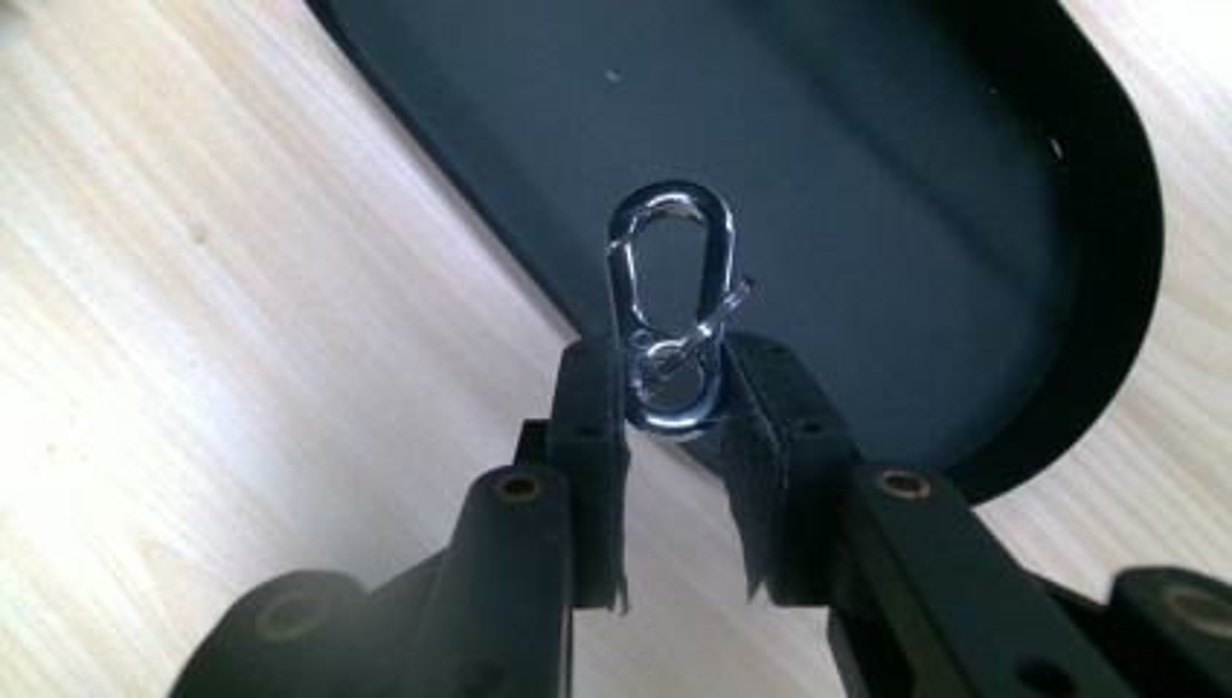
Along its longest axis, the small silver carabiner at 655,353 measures 4.3 cm.
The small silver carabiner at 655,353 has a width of 2.1 cm.
